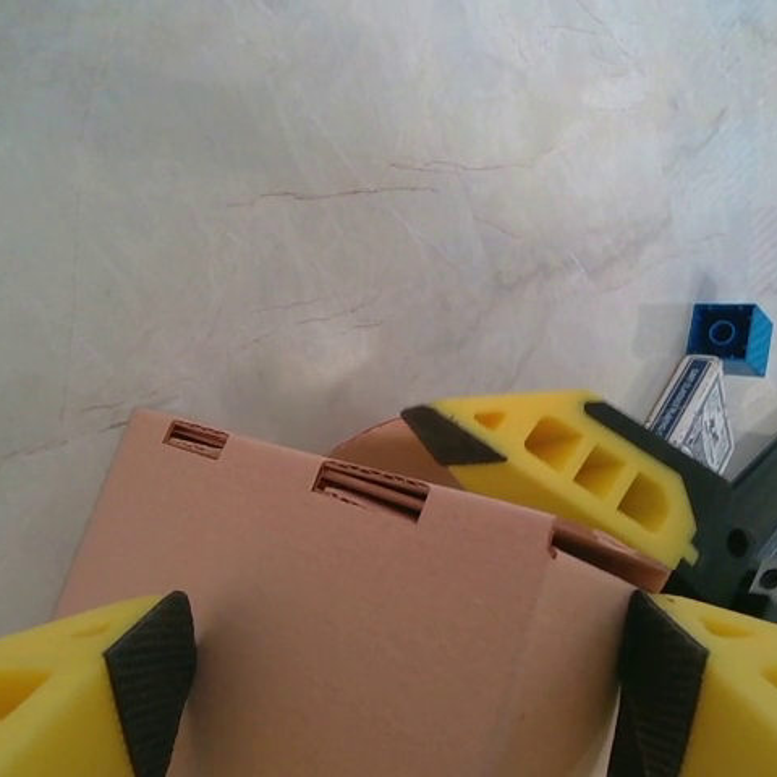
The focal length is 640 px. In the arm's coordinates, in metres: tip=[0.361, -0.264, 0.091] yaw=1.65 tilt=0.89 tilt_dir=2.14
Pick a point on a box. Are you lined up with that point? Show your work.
Box: pixel (360, 599)
Where the gripper would land if lowered straight down: (404, 631)
Error right in the image ≈ -0.009 m
Error up in the image ≈ 0.008 m
Image right, in the arm's axes = (cos(yaw), sin(yaw)) = (cos(1.65), sin(1.65)) = (-0.079, 0.997)
Image up, in the arm's axes = (-sin(yaw), cos(yaw)) = (-0.997, -0.079)
Move = error right * image right + error up * image up = -0.009 * (-0.079, 0.997) + 0.008 * (-0.997, -0.079) = (-0.007, -0.010) m
New position = tip + move = (0.361, -0.264) + (-0.007, -0.010) = (0.354, -0.274) m
Distance to move = sqrt((-0.007)^2 + (-0.010)^2) = 0.012 m
Lined up (within 0.02 m)? 0.012 < 0.02, so yes
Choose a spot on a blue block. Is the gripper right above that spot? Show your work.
Blue block: pixel (732, 339)
Where the gripper would land if lowered straight down: (404, 631)
Error right in the image ≈ 0.306 m
Error up in the image ≈ 0.040 m
Image right, in the arm's axes = (cos(yaw), sin(yaw)) = (cos(1.65), sin(1.65)) = (-0.079, 0.997)
Image up, in the arm's axes = (-sin(yaw), cos(yaw)) = (-0.997, -0.079)
Move = error right * image right + error up * image up = 0.306 * (-0.079, 0.997) + 0.040 * (-0.997, -0.079) = (-0.064, 0.302) m
New position = tip + move = (0.361, -0.264) + (-0.064, 0.302) = (0.297, 0.038) m
Distance to move = sqrt((-0.064)^2 + 0.302^2) = 0.309 m
Lined up (within 0.02 m)? 0.309 >= 0.02, so no
